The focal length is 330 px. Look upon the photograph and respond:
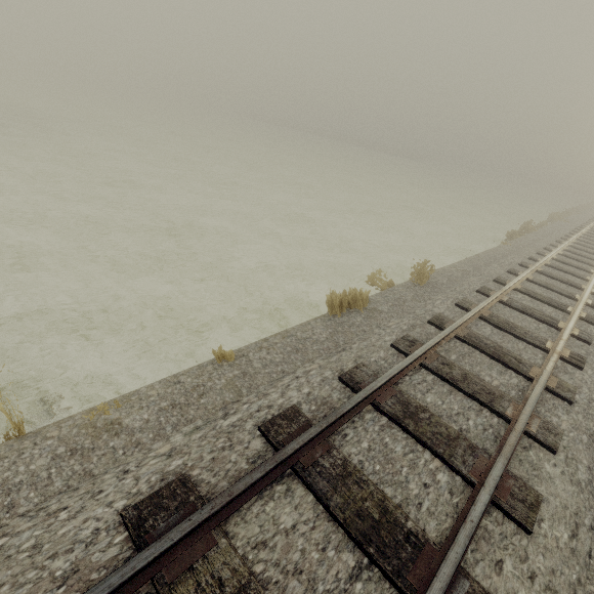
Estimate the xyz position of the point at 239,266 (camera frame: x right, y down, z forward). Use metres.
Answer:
(-1.73, -0.91, 9.89)

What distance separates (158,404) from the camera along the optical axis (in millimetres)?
3857

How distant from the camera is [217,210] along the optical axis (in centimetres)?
1411

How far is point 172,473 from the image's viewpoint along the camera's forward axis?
10.0ft

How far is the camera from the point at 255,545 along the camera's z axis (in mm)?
2689

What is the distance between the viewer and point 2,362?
533 cm

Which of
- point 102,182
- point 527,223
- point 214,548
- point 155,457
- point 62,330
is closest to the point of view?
point 214,548

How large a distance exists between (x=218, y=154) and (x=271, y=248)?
17055mm

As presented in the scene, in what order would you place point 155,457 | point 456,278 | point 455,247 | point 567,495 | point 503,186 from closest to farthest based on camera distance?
point 155,457 < point 567,495 < point 456,278 < point 455,247 < point 503,186

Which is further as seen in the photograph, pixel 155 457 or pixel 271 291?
pixel 271 291

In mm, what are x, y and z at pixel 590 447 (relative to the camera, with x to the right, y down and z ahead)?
(4004, 2043, 4417)

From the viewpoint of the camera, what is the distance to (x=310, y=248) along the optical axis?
12.4 metres

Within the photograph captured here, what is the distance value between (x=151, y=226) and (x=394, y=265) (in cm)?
888

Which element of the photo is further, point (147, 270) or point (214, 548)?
point (147, 270)

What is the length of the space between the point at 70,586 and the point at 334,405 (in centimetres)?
284

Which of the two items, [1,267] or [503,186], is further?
[503,186]

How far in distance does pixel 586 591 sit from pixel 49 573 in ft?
14.7

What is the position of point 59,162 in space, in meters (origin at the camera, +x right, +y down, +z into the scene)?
(-10.69, -6.09, 14.94)

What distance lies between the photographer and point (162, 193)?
47.9 feet
